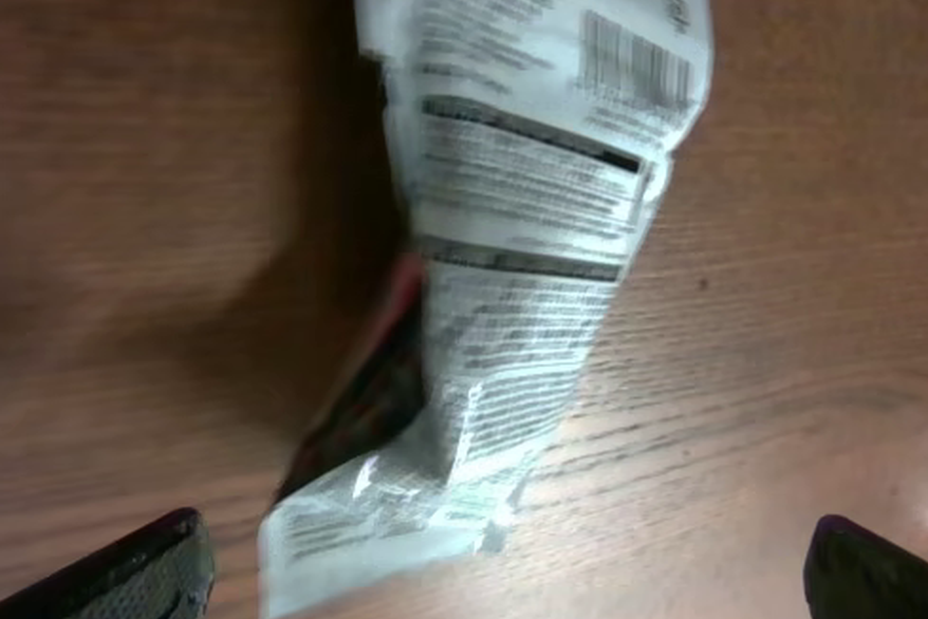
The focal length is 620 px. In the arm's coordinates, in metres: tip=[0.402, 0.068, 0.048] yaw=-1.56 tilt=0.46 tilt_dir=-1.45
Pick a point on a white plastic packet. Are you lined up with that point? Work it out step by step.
White plastic packet: pixel (547, 71)
Where the gripper would land: (440, 447)
Offset right in the image ≈ 0.021 m
Offset up in the image ≈ 0.068 m
Image right, in the arm's axes = (cos(yaw), sin(yaw)) = (cos(-1.56), sin(-1.56)) = (0.011, -1.000)
Image up, in the arm's axes = (-sin(yaw), cos(yaw)) = (1.000, 0.011)
Move = offset right * image right + offset up * image up = 0.021 * (0.011, -1.000) + 0.068 * (1.000, 0.011) = (0.068, -0.020) m
Goal = tip + move = (0.402, 0.068) + (0.068, -0.020) = (0.470, 0.048) m
Distance to move = sqrt(0.068^2 + (-0.020)^2) = 0.071 m
Lined up (within 0.02 m)? 0.071 >= 0.02, so no
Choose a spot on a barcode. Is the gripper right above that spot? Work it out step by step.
Barcode: pixel (629, 67)
Where the gripper would land: (440, 447)
Offset right in the image ≈ 0.038 m
Offset up in the image ≈ 0.069 m
Image right, in the arm's axes = (cos(yaw), sin(yaw)) = (cos(-1.56), sin(-1.56)) = (0.011, -1.000)
Image up, in the arm's axes = (-sin(yaw), cos(yaw)) = (1.000, 0.011)
Move = offset right * image right + offset up * image up = 0.038 * (0.011, -1.000) + 0.069 * (1.000, 0.011) = (0.069, -0.037) m
Goal = tip + move = (0.402, 0.068) + (0.069, -0.037) = (0.471, 0.031) m
Distance to move = sqrt(0.069^2 + (-0.037)^2) = 0.078 m
Lined up (within 0.02 m)? 0.078 >= 0.02, so no
